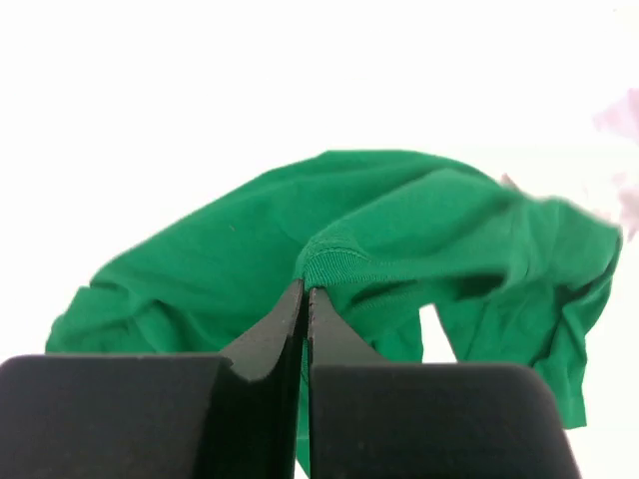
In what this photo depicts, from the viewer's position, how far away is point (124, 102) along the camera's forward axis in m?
0.294

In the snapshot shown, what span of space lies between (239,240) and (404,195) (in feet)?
0.343

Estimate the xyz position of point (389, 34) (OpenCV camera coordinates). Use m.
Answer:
(0.048, -0.155, 0.288)

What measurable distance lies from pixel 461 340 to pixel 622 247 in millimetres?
138

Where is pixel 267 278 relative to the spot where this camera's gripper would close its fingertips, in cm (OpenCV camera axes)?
(-2.8, -0.2, 9.5)

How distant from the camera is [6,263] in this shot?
29.8 cm

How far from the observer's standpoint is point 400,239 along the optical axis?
214mm

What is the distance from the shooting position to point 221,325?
0.250 meters

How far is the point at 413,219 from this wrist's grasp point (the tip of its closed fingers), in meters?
0.098

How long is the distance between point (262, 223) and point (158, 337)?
95mm

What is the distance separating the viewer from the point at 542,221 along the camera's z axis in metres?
0.249

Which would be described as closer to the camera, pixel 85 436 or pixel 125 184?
pixel 85 436

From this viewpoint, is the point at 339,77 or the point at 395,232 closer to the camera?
the point at 395,232

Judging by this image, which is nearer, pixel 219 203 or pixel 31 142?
pixel 219 203

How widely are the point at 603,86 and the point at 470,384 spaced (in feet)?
1.118

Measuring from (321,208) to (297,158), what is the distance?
0.064 meters

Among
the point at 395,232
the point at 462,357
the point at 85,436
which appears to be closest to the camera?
the point at 85,436

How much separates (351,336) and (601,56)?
1.044 ft

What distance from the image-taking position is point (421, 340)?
0.284 m

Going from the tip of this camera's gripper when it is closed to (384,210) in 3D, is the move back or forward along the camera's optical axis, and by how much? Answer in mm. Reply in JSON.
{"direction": "forward", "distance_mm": 71}

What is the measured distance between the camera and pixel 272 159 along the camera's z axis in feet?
0.957

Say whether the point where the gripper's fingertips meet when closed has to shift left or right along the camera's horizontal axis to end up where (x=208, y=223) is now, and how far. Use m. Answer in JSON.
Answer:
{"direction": "left", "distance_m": 0.065}

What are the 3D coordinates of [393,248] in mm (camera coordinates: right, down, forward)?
(37, 3, 212)

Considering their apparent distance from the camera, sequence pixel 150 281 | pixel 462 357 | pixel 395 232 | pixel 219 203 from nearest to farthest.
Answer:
pixel 395 232
pixel 150 281
pixel 219 203
pixel 462 357

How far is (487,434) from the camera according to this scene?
0.097 feet

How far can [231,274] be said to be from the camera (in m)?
0.241

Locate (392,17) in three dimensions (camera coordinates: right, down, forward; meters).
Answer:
(0.050, -0.168, 0.288)
